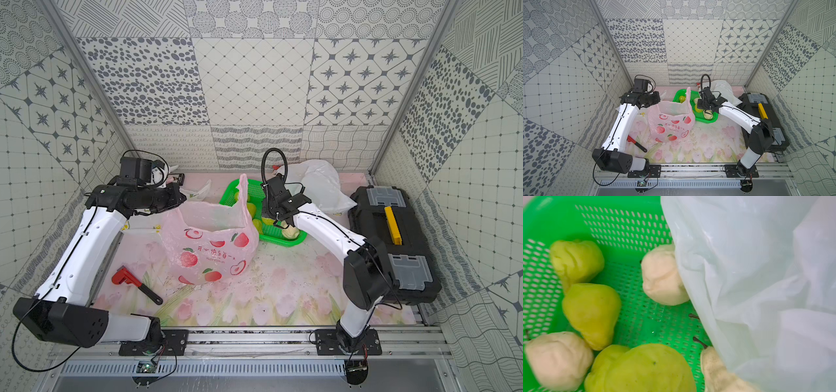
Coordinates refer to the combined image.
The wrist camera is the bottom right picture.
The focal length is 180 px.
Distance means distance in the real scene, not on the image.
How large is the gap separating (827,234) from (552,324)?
322 millimetres

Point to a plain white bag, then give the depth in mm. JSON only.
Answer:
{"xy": [794, 276], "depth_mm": 139}

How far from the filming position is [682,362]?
0.11 metres

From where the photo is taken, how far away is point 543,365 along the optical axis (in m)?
0.18

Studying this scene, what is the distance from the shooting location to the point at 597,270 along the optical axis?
242mm

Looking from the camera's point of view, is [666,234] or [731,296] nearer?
[731,296]

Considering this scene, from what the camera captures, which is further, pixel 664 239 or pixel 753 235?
pixel 664 239

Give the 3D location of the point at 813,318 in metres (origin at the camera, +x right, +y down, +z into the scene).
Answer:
(0.084, 0.015, 0.131)

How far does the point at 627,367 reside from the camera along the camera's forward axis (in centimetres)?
10.2

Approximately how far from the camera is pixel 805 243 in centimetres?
13.9

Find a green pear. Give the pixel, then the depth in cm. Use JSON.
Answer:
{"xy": [650, 373], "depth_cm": 9.7}

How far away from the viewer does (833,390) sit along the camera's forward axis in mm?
132

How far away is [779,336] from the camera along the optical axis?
0.13 m

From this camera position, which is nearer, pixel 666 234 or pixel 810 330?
pixel 810 330

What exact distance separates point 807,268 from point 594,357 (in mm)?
246

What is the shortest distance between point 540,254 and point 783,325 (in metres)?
0.28

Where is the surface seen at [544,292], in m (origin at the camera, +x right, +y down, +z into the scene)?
(-0.199, -0.004, 0.232)

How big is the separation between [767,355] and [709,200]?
4.92 inches

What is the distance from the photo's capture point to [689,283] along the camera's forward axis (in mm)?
174
